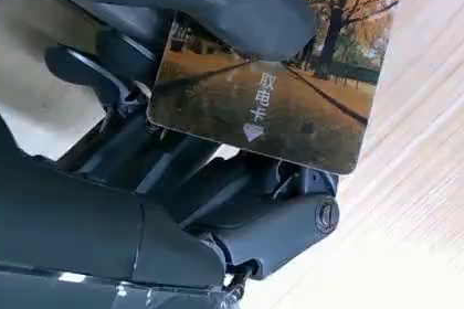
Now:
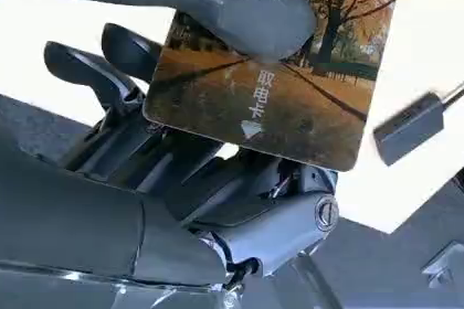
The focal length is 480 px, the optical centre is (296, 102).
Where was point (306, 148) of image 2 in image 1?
moved
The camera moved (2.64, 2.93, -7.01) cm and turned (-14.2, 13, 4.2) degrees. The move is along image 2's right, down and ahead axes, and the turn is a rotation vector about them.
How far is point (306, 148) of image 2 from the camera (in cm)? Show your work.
Same point in image 1: it moved, so can't triangulate
Estimated depth ≈ 12.2 cm
